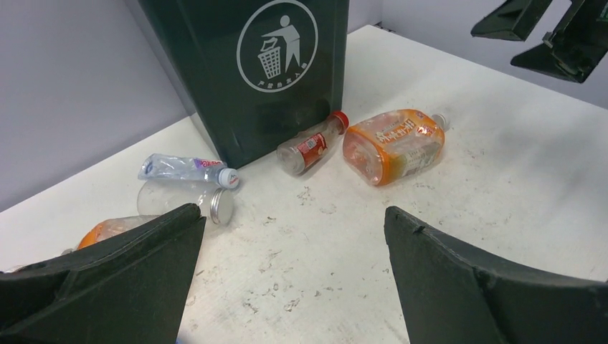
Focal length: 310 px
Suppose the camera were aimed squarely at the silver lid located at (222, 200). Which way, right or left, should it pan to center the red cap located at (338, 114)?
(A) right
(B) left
(A) right

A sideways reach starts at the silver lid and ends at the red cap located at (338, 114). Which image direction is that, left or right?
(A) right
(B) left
(A) right

